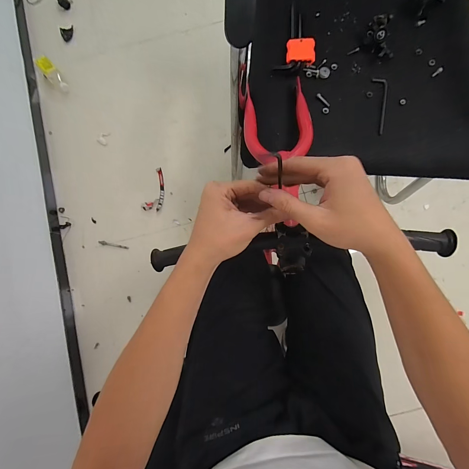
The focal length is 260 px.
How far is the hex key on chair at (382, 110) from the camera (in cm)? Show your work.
Opposite edges: (375, 78), (382, 135)
True size ≈ 11.3 cm
Size in the image = √((382 - 375)² + (135 - 78)²) = 57 px
Distance from the camera = focal length × true size / size in the image = 260 × 11.3 / 57 = 51.5 cm
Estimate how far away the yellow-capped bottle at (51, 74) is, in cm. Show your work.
Opposite edges: (39, 57), (66, 92)
True size ≈ 17.6 cm
Size in the image = √((66 - 39)² + (92 - 57)²) = 44 px
Distance from the camera = focal length × true size / size in the image = 260 × 17.6 / 44 = 104.0 cm
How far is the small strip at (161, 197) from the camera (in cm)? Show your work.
Opposite edges: (160, 167), (143, 210)
True size ≈ 17.5 cm
Size in the image = √((160 - 143)² + (210 - 167)²) = 46 px
Distance from the camera = focal length × true size / size in the image = 260 × 17.5 / 46 = 98.9 cm
